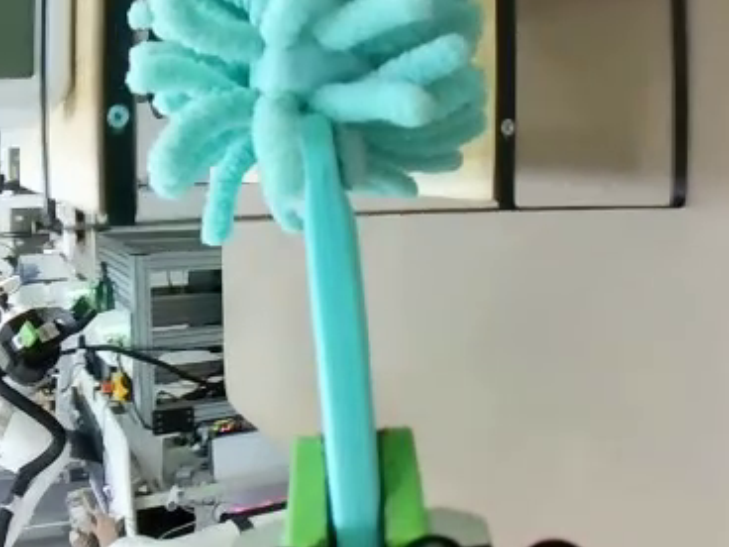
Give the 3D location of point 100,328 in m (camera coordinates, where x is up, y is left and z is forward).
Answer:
(-0.186, 0.888, 2.294)

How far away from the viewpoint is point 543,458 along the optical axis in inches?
21.30

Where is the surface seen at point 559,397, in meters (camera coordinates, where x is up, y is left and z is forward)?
(-0.094, -0.148, 0.525)

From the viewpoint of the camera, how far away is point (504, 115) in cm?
32.9

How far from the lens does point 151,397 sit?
7.796 feet

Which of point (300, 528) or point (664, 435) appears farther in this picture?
point (664, 435)

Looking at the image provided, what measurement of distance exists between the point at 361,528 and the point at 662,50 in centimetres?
39.9

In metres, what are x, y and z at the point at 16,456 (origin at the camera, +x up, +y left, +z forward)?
(-0.275, 0.513, 0.954)

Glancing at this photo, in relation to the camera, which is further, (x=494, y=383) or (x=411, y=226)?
(x=411, y=226)

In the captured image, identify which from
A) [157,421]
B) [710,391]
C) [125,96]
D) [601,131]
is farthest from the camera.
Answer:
[157,421]

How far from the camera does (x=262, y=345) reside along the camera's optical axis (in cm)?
100.5

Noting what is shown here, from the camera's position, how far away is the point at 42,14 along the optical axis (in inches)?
9.84

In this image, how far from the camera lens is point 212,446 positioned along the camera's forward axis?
252.9 centimetres

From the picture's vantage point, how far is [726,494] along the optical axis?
1.309 ft

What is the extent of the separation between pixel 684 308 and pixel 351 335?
364 millimetres

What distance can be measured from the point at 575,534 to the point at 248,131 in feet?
1.562

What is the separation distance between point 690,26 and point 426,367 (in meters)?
0.391

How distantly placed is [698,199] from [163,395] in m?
2.349

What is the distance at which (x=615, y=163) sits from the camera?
462 millimetres

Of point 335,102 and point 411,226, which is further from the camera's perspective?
point 411,226

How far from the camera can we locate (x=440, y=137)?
14.1cm

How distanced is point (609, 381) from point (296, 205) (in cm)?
40.7

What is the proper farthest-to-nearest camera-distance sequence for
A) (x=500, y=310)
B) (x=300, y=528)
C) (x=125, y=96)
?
(x=500, y=310), (x=125, y=96), (x=300, y=528)
